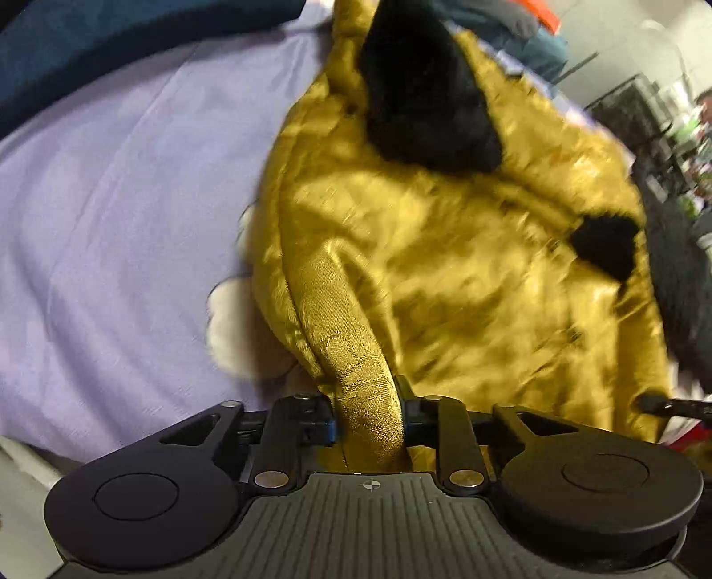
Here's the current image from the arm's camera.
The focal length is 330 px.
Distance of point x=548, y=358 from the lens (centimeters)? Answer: 22.3
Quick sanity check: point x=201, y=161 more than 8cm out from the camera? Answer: yes
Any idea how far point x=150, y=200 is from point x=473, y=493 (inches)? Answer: 8.1
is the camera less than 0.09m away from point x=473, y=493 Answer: yes
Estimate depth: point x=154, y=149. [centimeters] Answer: 16.7
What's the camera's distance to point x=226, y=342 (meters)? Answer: 0.161
